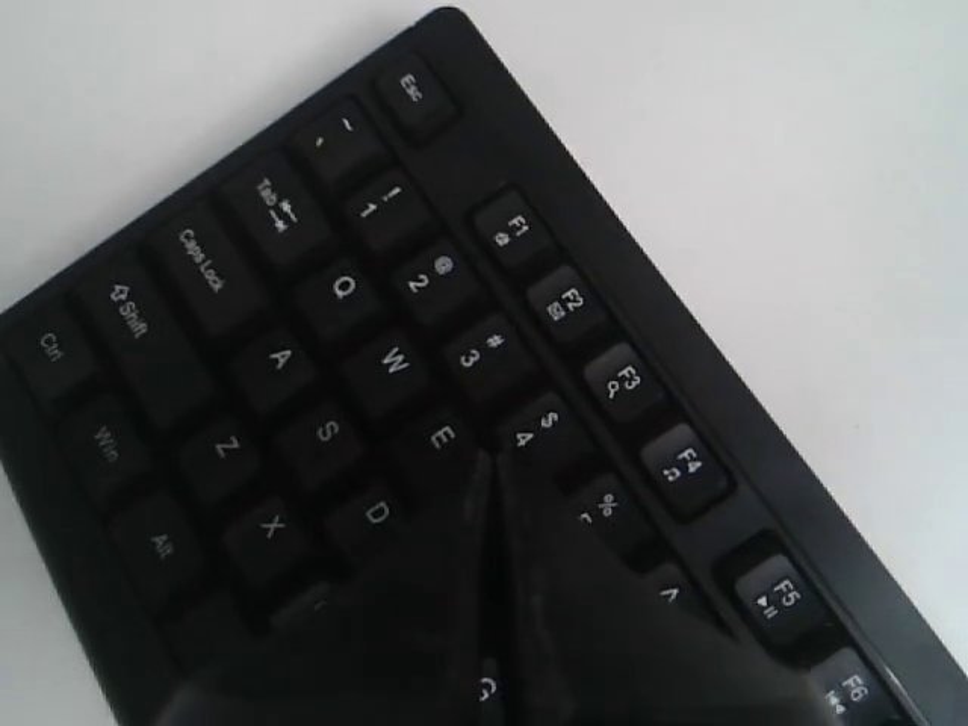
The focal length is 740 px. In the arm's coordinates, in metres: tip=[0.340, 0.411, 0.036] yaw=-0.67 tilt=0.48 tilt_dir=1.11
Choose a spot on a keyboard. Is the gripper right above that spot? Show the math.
Keyboard: pixel (398, 288)
Where the gripper would land: (502, 519)
Offset right in the picture ≈ -0.022 m
Offset up in the picture ≈ 0.046 m
Picture right, in the arm's axes = (cos(yaw), sin(yaw)) = (cos(-0.67), sin(-0.67)) = (0.784, -0.621)
Picture up, in the arm's axes = (-sin(yaw), cos(yaw)) = (0.621, 0.784)
Move = offset right × picture right + offset up × picture up = -0.022 × (0.784, -0.621) + 0.046 × (0.621, 0.784) = (0.011, 0.050) m
Target = tip + move = (0.340, 0.411) + (0.011, 0.050) = (0.351, 0.461) m
Distance to move = √(0.011² + 0.050²) = 0.051 m
Lined up (within 0.02 m)? 0.051 ≥ 0.02, so no
